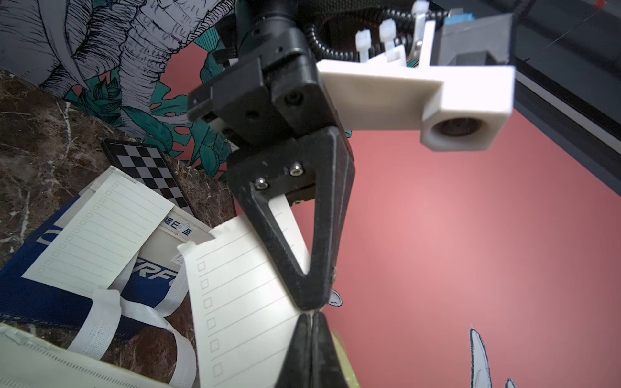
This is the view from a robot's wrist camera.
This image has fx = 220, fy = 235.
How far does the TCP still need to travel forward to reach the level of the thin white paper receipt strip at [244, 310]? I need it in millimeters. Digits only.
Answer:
13
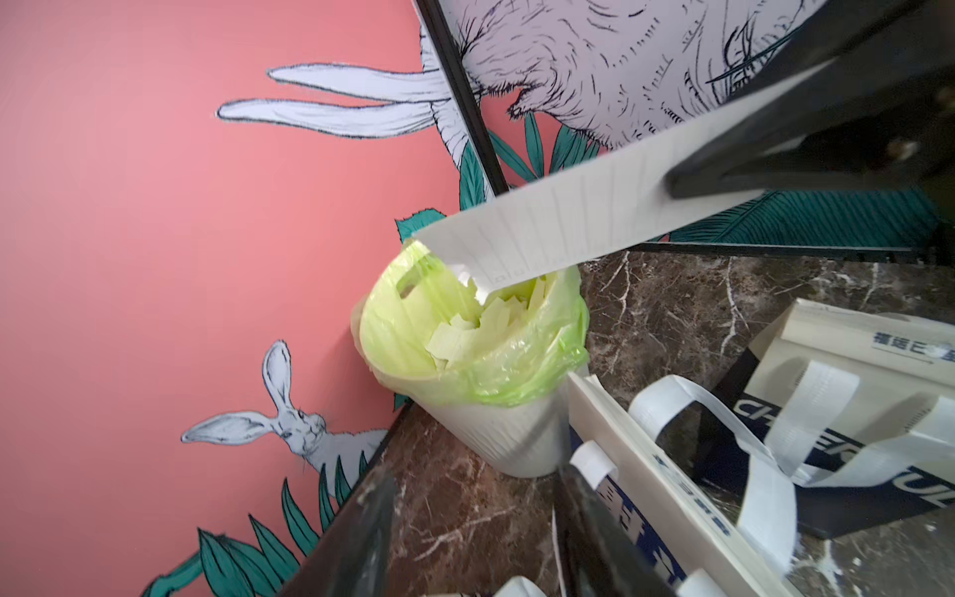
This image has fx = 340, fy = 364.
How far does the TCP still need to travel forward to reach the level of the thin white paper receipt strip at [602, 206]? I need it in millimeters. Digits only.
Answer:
64
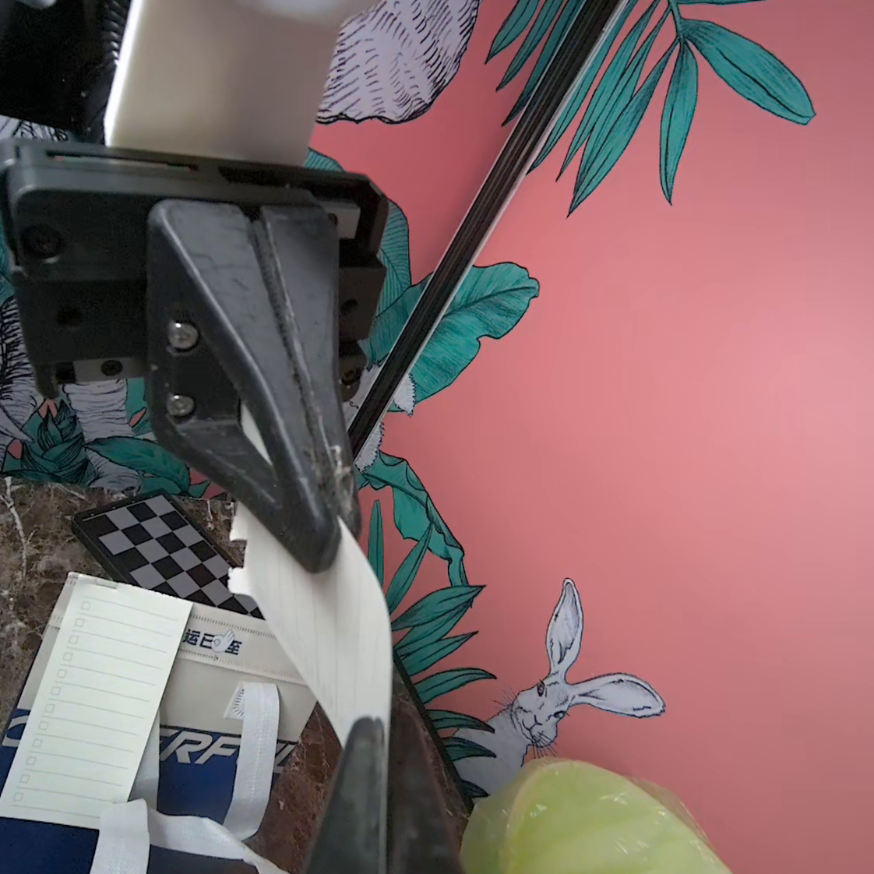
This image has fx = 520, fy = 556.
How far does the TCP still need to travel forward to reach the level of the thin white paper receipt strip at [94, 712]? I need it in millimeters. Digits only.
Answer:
157
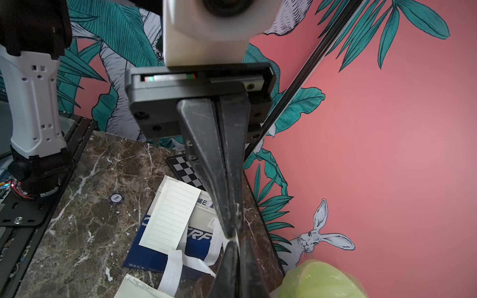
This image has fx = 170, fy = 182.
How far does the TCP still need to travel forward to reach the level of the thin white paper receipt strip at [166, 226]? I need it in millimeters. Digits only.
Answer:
173
